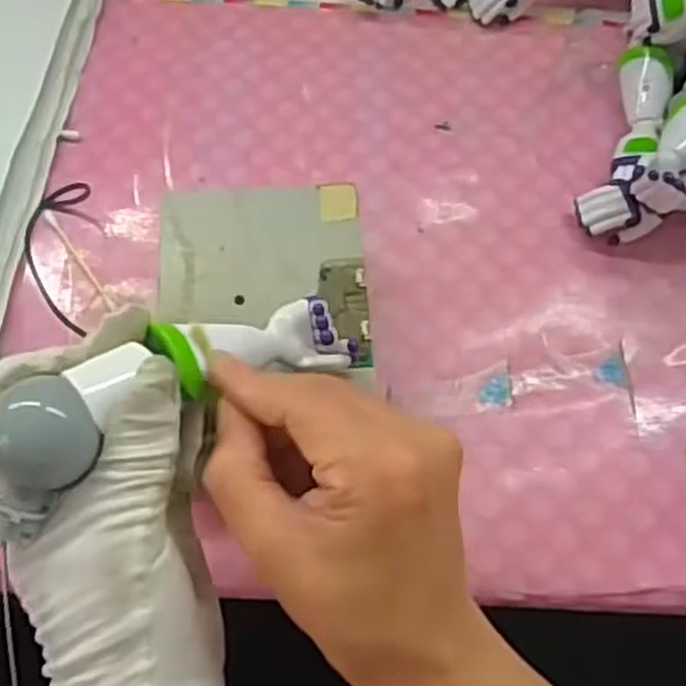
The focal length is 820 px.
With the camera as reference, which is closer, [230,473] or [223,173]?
[230,473]

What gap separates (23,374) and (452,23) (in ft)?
1.149

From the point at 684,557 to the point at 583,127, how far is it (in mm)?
236

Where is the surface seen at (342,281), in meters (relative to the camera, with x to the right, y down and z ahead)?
(0.000, -0.027, 0.357)

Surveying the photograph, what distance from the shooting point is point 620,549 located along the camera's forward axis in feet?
1.207

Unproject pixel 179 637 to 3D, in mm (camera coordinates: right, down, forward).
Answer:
(-53, 96, 272)

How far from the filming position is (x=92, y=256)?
42.6cm

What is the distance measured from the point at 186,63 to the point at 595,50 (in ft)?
0.800

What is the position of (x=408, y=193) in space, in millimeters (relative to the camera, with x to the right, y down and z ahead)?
(36, -81, 444)

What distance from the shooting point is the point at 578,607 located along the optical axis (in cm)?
36.7

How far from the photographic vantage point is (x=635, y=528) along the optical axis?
1.214ft

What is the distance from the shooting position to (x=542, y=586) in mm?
367

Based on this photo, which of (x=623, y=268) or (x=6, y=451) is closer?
(x=6, y=451)

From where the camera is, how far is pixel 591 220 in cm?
42.3

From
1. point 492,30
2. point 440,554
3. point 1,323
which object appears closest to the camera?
point 440,554

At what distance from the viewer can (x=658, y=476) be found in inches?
14.92

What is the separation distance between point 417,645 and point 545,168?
0.283 m

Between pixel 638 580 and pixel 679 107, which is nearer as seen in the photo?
pixel 638 580

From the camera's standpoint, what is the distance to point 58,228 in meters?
0.427

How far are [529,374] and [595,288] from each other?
0.062m

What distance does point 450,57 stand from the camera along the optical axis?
0.487m

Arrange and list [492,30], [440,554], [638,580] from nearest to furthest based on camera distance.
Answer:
[440,554] < [638,580] < [492,30]

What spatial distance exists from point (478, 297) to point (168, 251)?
157 millimetres
